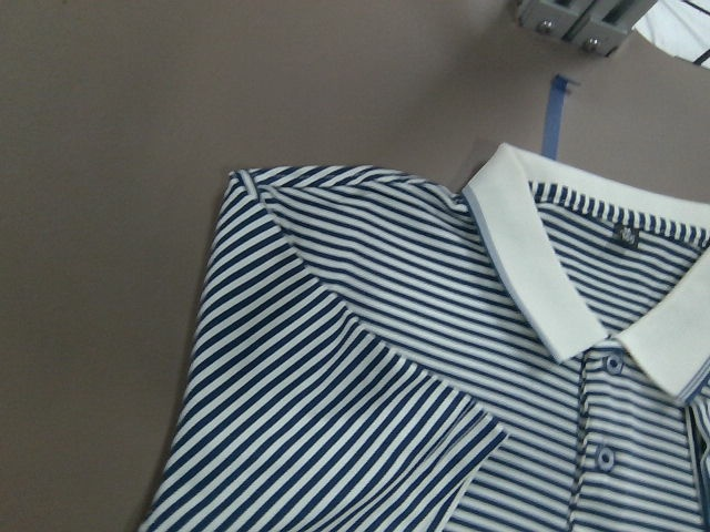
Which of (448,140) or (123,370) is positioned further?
(448,140)

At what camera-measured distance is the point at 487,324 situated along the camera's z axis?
259mm

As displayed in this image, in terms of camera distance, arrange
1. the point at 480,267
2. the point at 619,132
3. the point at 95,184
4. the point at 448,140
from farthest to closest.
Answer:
the point at 619,132 > the point at 448,140 > the point at 480,267 > the point at 95,184

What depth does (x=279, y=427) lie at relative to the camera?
0.221 metres

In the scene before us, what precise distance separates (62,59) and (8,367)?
0.491 ft

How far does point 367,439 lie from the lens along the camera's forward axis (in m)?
0.226

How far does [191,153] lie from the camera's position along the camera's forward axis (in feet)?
0.830

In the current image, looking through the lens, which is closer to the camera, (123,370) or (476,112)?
(123,370)

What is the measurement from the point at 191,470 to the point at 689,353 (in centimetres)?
25.2

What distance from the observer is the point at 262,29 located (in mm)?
281

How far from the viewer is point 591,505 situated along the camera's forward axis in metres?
0.238

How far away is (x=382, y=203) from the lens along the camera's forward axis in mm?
260

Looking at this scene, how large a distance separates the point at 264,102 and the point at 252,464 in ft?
0.580

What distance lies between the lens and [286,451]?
0.217 metres

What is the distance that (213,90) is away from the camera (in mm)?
265

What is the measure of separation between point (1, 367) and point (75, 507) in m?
0.064

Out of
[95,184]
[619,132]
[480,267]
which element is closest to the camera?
[95,184]

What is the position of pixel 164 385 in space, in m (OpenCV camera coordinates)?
(-0.082, 0.050, 0.221)

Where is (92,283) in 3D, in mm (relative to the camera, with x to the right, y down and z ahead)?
(-115, 6, 226)

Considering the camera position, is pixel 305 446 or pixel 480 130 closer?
pixel 305 446

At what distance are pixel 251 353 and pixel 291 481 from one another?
5.6 cm

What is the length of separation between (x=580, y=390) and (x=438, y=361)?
0.075m

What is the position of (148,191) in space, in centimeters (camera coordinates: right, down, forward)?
(-9.8, -3.7, 24.3)
